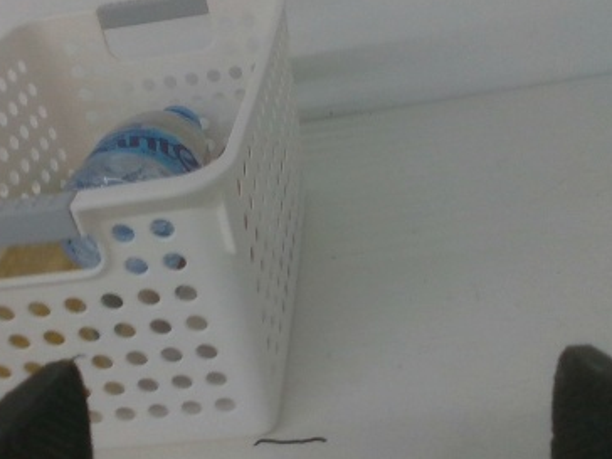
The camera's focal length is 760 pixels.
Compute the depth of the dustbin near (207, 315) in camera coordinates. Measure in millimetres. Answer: 280
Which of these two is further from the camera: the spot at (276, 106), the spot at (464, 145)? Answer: spot at (464, 145)
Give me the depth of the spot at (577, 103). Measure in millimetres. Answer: 576
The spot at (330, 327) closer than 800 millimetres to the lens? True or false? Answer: true
